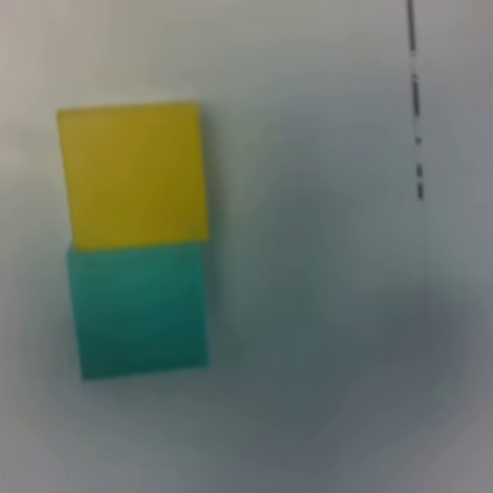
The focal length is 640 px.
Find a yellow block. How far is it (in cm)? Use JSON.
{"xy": [132, 157], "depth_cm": 18.9}
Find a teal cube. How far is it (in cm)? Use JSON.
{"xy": [140, 298], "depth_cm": 20.0}
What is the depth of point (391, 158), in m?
0.237
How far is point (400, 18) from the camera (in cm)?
22.5
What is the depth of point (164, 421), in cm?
24.1
